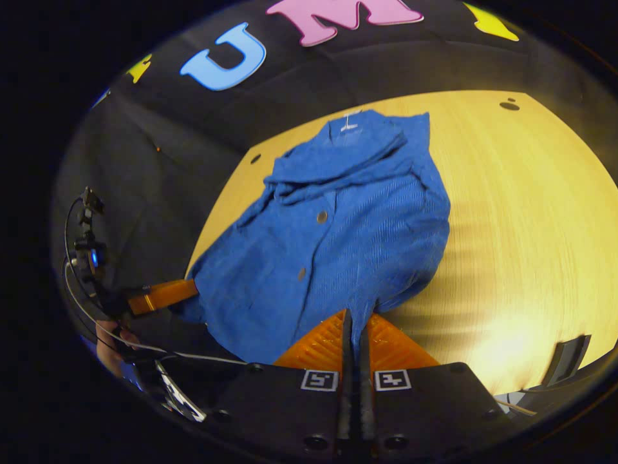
[request] I need to know: is the spot at pixel column 515, row 216 nearer the camera than the spot at pixel column 489, row 120 is?
[reply] Yes
[request] The spot at pixel column 181, row 180: more than 0.3 m from the lens or not?
[reply] Yes
[request] So which is further, the spot at pixel column 306, row 243 or the spot at pixel column 211, row 164?
[reply] The spot at pixel column 211, row 164
[request] Estimate the real-world distance between the spot at pixel column 181, row 180 and the spot at pixel column 211, row 164.
[reply] Around 0.179 m
[request] Tell me which of the spot at pixel column 203, row 213 and the spot at pixel column 217, row 164 is more distant from the lens.
[reply] The spot at pixel column 203, row 213
[request] I want to know how far the spot at pixel column 306, row 243 is from the spot at pixel column 217, row 164.
[reply] Around 0.754 m
